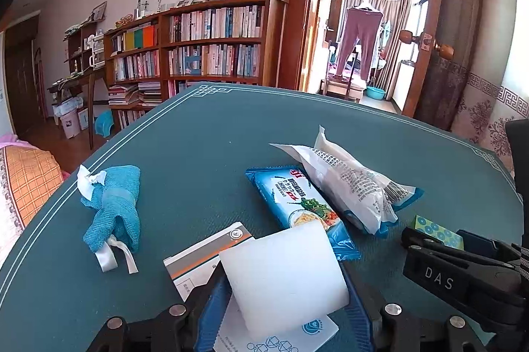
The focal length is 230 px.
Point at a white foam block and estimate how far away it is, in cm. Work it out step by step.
Location: (286, 278)
Endpoints: (235, 298), (336, 260)
Span in the image = sqrt((336 - 235)^2 + (298 - 260)^2) = 108 px
Actual span ≈ 4.8 cm
Depth = focal length * actual span / span in the image = 230 * 4.8 / 108 = 10.2 cm
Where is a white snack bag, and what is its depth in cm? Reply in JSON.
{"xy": [363, 194], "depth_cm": 16.6}
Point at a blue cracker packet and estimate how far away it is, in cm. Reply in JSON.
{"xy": [292, 198], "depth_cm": 18.4}
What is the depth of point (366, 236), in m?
0.189
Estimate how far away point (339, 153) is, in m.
0.204
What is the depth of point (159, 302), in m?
0.129
